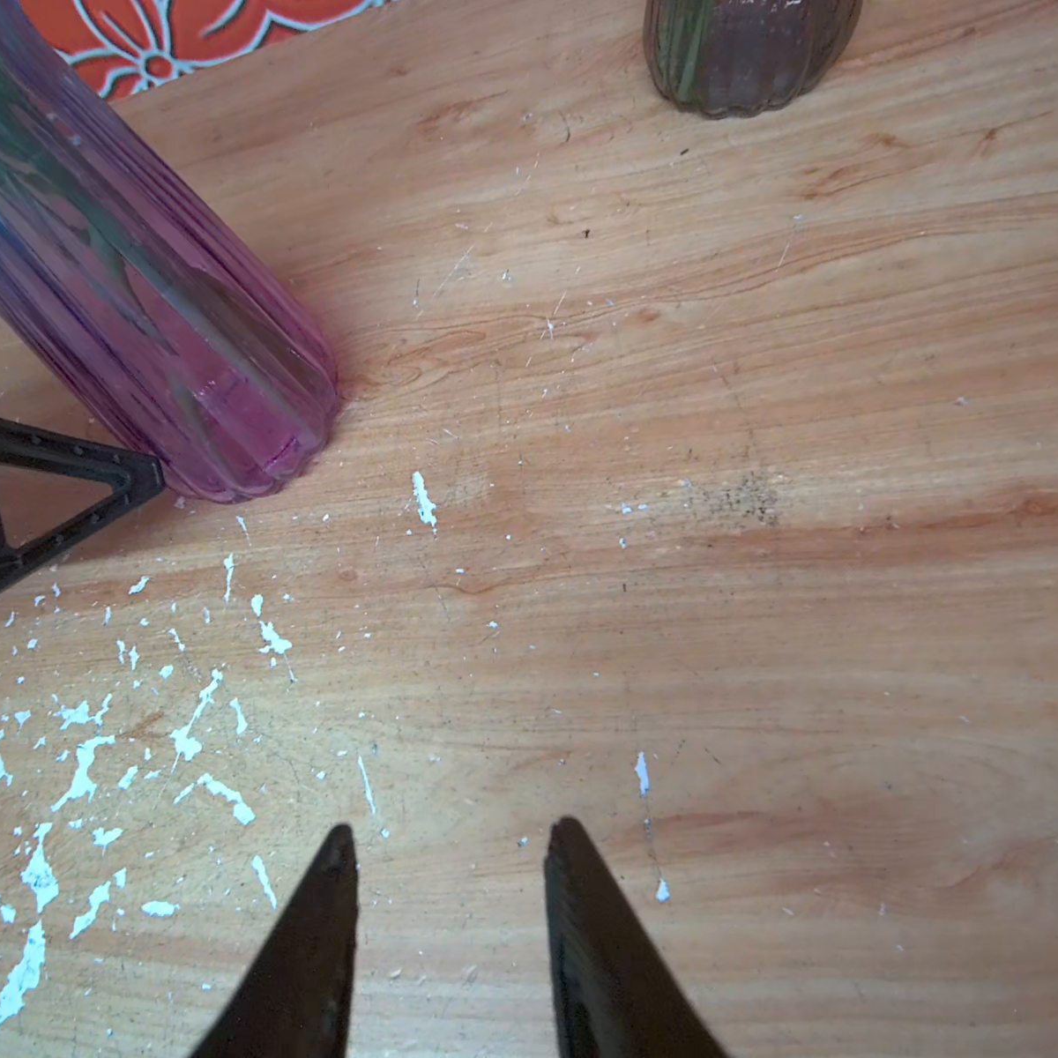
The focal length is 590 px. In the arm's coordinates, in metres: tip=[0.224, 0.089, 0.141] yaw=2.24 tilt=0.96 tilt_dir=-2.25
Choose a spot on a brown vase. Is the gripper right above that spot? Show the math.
Brown vase: at (736, 56)
Spot straight below the gripper: (560, 833)
Offset right in the image ≈ 0.120 m
Offset up in the image ≈ 0.324 m
Image right, in the arm's axes = (cos(yaw), sin(yaw)) = (cos(2.24), sin(2.24)) = (-0.620, 0.784)
Image up, in the arm's axes = (-sin(yaw), cos(yaw)) = (-0.784, -0.620)
Move = offset right × image right + offset up × image up = 0.120 × (-0.620, 0.784) + 0.324 × (-0.784, -0.620) = (-0.328, -0.107) m
Goal = tip + move = (0.224, 0.089) + (-0.328, -0.107) = (-0.104, -0.018) m
Length of the move = √((-0.328)² + (-0.107)²) = 0.345 m
Lined up (within 0.02 m)? 0.345 ≥ 0.02, so no
